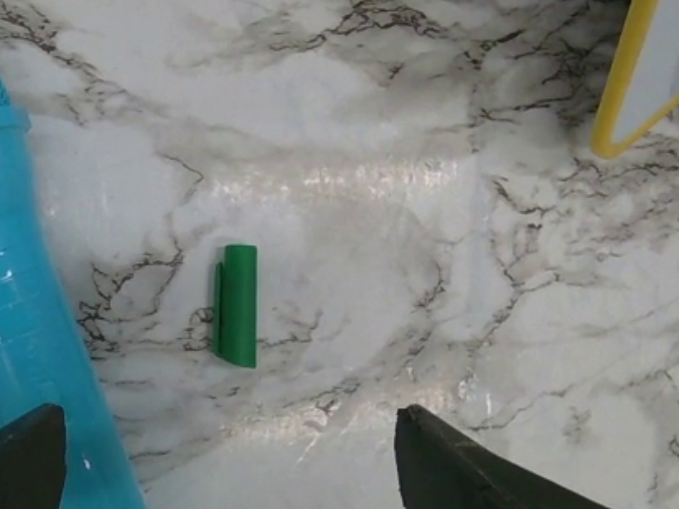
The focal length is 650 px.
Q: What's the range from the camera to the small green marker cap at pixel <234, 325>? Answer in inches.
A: 9 in.
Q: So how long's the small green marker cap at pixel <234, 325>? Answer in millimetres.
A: 40 mm.
